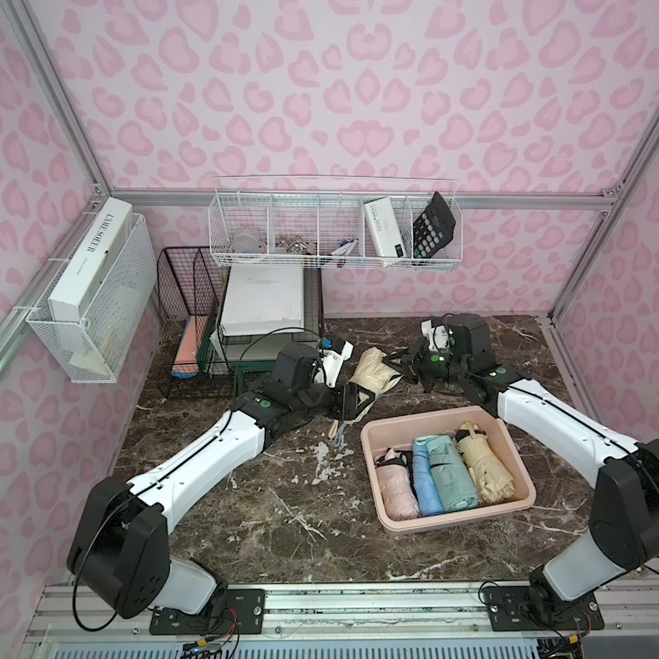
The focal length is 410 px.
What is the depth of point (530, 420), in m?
0.57
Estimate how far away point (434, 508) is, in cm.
78.5
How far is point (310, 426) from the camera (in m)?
1.00
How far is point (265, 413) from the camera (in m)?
0.59
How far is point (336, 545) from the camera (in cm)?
82.6
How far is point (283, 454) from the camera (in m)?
0.95
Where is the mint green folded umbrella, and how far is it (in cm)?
(455, 489), 76.8 cm
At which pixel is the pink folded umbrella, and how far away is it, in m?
(400, 493), 0.816 m
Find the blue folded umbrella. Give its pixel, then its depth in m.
(430, 503), 0.793 m
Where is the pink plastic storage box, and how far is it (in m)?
(437, 467), 0.824 m
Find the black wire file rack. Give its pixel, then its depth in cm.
(204, 346), 107.6 cm
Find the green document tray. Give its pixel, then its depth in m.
(246, 353), 0.696 m
